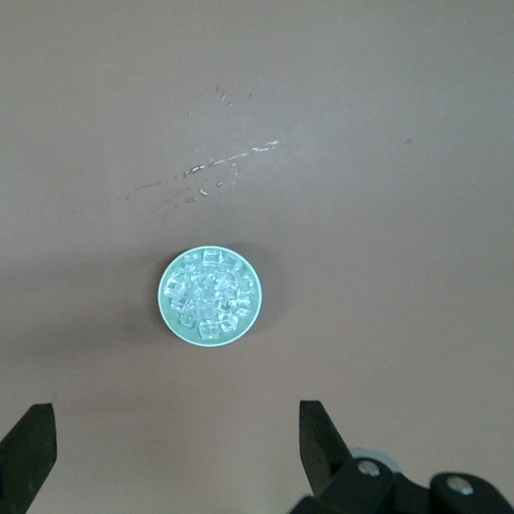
- Given the gripper's current pointing direction, how far ahead of the fingertips is the pale green round dish at 209,296? Answer in a sentence.
- The remaining forward travel before the fingers are even with the pale green round dish at 209,296 is 0.392m.
- Is the pale green round dish at 209,296 found on the right side of the jaws from the camera's view?
- yes
